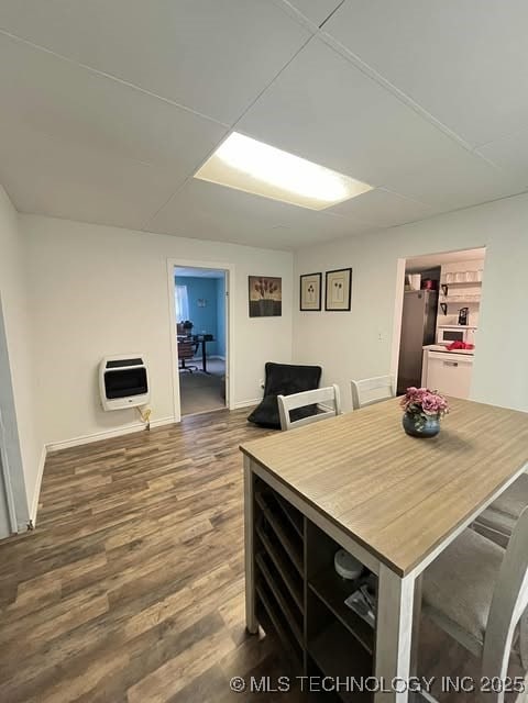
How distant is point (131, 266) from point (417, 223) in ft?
10.3

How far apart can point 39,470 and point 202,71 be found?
309cm

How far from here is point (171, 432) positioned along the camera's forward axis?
3.48m

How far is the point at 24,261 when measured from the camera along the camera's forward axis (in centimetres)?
272

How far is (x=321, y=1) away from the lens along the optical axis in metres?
0.85

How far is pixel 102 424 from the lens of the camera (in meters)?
3.29

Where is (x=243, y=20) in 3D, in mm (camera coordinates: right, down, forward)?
(-64, -1040, 900)

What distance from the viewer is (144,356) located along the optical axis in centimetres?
349

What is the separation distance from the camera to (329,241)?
392 centimetres

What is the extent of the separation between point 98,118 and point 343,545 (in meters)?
2.01

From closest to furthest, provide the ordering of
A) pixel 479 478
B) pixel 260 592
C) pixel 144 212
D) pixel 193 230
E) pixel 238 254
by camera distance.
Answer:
pixel 479 478 < pixel 260 592 < pixel 144 212 < pixel 193 230 < pixel 238 254

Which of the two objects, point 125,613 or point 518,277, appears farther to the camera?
point 518,277

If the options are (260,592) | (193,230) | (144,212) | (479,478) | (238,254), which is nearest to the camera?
(479,478)

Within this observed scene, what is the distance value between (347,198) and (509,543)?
2.43 m

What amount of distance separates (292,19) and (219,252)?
307cm

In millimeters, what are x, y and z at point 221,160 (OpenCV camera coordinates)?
(-292, -1315, 1979)

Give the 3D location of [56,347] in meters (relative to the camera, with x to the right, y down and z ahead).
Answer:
(-2.14, -0.04, 2.96)

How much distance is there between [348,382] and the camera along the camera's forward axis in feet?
12.9

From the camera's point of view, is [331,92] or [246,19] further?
[331,92]

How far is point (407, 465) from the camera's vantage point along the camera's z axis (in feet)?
3.84

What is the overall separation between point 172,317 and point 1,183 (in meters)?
1.89

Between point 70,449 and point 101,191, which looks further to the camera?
point 70,449

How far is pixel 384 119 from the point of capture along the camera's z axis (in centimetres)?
137
